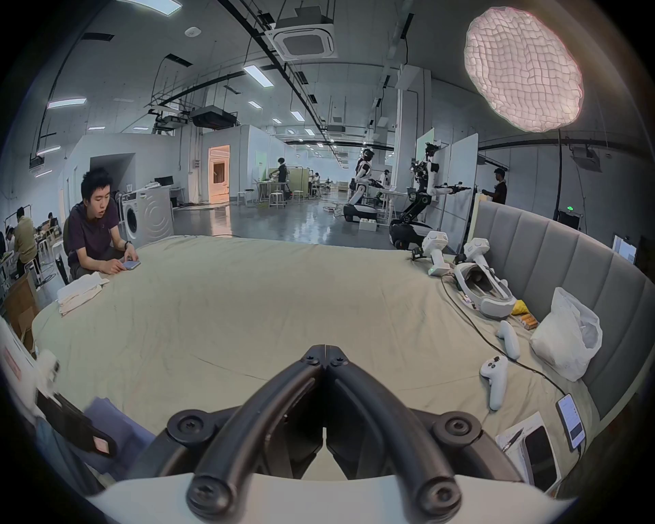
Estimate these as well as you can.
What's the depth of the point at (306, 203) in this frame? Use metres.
~6.007 metres
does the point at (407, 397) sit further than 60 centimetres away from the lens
No
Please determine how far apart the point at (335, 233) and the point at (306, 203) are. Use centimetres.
~326.4 centimetres
